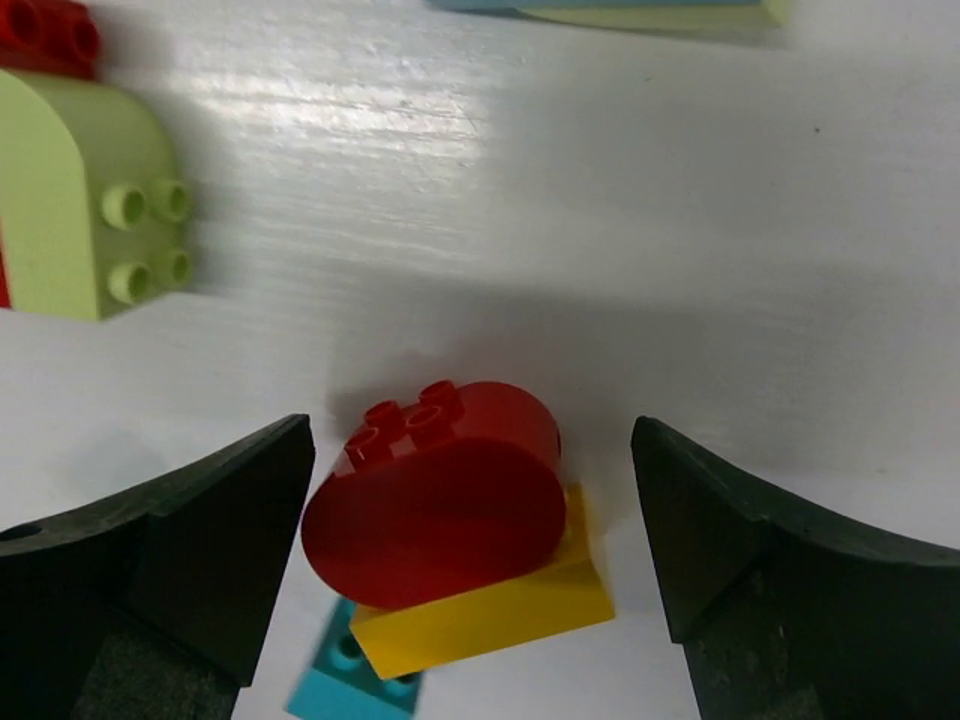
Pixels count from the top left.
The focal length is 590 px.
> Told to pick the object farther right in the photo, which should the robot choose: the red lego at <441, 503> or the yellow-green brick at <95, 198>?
the red lego
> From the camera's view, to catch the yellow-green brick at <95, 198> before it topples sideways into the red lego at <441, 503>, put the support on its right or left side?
right
